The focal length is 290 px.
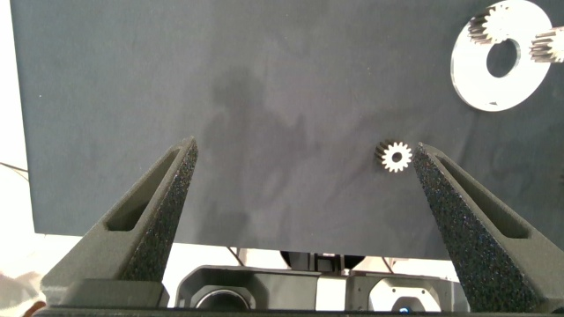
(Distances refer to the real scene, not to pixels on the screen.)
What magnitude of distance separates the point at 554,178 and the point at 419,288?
0.28m

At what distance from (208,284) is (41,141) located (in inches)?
12.02

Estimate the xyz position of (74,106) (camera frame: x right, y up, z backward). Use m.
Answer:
(-0.252, 0.062, -0.344)

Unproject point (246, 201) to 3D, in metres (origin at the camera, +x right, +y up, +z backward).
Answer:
(-0.050, -0.060, -0.402)

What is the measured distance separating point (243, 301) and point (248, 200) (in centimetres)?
17.4

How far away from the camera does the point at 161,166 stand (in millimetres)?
103

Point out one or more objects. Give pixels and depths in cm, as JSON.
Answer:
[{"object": "smaller gear", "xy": [396, 157], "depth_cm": 38.8}]

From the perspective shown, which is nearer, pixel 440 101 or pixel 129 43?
pixel 129 43

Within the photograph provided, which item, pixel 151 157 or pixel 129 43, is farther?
pixel 151 157

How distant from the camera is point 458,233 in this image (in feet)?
0.30

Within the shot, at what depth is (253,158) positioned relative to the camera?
1.266ft

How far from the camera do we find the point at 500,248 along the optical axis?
7.4 centimetres

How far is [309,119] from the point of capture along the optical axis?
38.0 cm

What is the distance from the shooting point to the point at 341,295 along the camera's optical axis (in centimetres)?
50.4

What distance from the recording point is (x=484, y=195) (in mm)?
93

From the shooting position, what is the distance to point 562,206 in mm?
458

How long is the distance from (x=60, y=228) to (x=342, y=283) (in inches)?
17.38

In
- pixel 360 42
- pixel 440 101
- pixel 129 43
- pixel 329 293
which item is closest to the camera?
pixel 129 43
